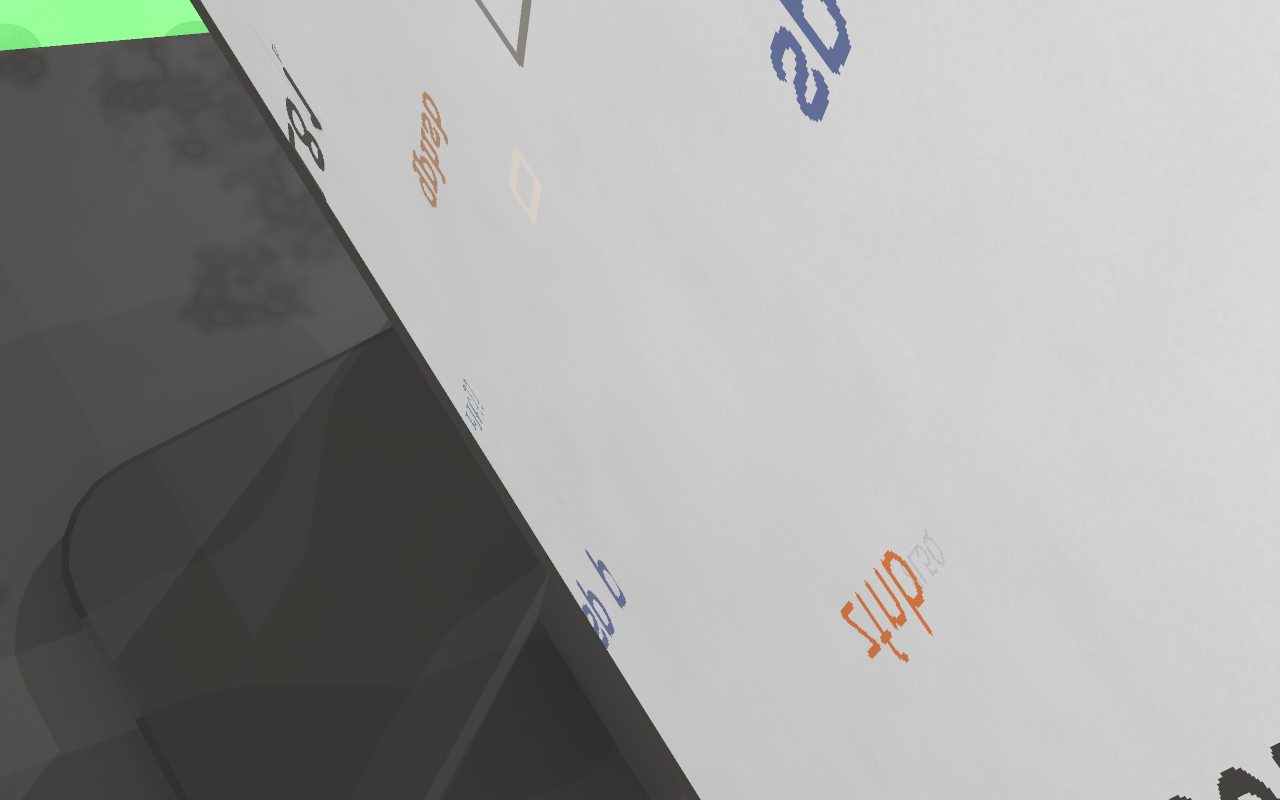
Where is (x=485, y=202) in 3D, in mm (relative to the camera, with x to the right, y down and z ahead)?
(-24, -30, 299)

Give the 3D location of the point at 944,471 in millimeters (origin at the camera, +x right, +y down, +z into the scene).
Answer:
(32, 7, 201)

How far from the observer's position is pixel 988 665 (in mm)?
215

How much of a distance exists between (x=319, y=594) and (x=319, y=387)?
0.171ft

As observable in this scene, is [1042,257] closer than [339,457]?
Yes

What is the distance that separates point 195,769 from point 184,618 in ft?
0.115

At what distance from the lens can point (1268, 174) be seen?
0.134 m

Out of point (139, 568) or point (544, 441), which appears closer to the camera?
point (544, 441)

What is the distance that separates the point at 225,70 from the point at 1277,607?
40.3 centimetres

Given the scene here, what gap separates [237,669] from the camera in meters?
0.443

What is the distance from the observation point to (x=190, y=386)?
47.9 centimetres

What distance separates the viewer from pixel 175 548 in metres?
0.452

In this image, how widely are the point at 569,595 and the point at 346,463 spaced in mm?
108

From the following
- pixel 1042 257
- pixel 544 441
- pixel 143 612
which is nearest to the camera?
pixel 1042 257

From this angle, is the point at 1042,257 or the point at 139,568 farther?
the point at 139,568

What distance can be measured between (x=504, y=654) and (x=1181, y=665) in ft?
0.948

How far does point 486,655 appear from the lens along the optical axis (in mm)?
452

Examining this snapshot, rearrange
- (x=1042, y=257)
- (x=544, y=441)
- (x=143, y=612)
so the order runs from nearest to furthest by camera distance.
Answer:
(x=1042, y=257) < (x=544, y=441) < (x=143, y=612)

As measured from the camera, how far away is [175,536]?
0.453 m

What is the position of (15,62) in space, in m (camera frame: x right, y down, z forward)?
(-0.163, -0.088, 0.507)

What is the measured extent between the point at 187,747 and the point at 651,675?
139 millimetres

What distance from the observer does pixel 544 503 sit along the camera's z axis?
35.6cm

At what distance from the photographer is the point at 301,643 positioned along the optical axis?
17.62 inches
